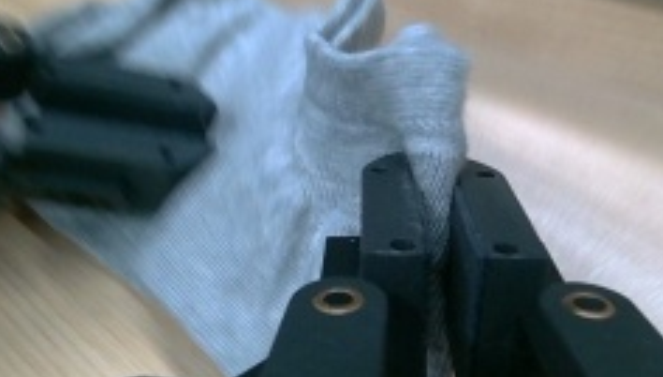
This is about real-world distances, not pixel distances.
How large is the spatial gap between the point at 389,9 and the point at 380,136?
0.082 metres

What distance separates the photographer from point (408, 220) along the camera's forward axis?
8.2 centimetres

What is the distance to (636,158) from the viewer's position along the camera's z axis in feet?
0.407

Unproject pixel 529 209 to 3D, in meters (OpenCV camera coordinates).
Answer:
(0.042, 0.004, 0.126)

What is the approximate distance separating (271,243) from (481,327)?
48 mm

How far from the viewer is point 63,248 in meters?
0.158

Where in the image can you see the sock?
(389,88)

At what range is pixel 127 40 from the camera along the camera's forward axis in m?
0.164

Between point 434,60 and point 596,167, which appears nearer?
point 434,60

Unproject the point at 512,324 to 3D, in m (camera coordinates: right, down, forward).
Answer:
(0.022, 0.017, 0.074)

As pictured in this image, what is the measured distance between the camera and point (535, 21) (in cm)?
15.2

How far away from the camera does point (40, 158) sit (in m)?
0.107

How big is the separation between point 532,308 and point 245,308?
55mm

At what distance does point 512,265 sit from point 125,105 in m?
0.084

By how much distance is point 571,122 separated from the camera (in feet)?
0.438

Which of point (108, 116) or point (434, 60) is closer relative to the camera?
point (434, 60)

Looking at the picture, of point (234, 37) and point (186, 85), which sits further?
point (234, 37)

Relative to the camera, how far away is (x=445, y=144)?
3.74 inches
